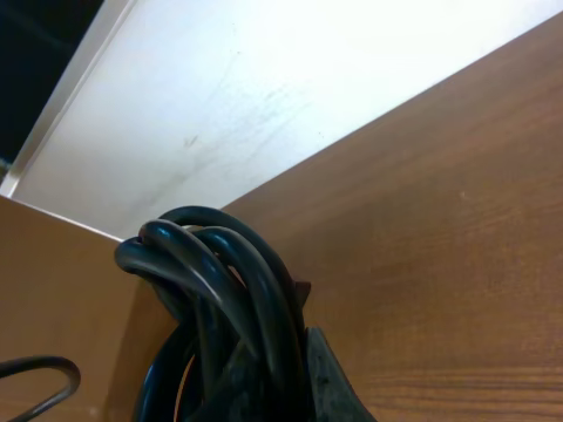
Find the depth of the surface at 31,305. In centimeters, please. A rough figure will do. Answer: 87
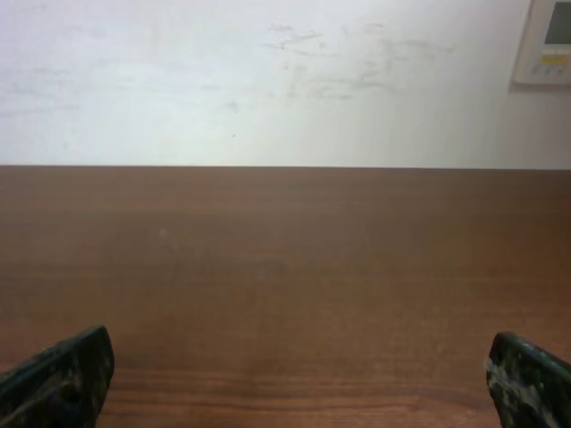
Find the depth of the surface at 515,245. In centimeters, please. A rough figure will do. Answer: 43
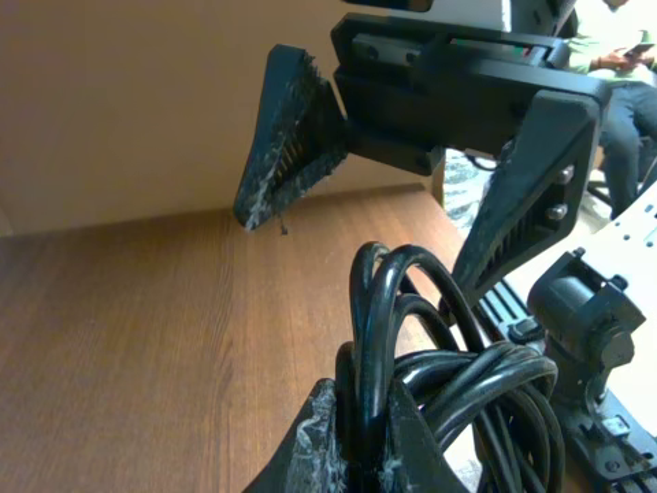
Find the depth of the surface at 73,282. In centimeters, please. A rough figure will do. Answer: 72
